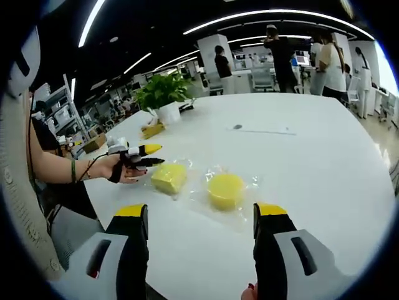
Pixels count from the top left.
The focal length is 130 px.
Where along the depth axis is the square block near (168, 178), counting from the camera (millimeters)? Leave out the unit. 338
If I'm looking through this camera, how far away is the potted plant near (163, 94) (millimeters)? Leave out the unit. 683
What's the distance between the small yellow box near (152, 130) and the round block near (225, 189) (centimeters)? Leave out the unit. 60.0
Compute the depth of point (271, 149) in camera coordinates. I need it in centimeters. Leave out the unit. 37.1
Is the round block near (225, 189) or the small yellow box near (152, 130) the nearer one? round block
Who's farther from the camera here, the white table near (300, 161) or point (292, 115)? point (292, 115)
